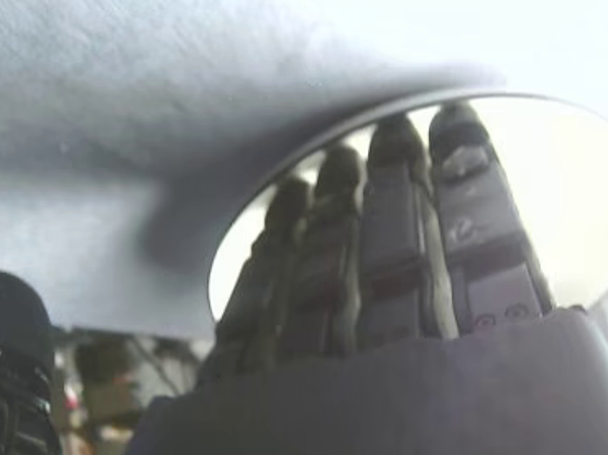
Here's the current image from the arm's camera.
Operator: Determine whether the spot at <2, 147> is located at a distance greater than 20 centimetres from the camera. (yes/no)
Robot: no
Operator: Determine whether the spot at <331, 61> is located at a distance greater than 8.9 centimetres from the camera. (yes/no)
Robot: yes
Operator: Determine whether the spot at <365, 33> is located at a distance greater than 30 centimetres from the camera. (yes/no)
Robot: no
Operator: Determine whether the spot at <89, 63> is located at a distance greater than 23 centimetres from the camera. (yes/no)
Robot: no
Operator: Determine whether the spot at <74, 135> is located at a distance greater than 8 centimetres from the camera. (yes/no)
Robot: yes
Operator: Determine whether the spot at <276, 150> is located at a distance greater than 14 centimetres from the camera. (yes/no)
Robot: yes
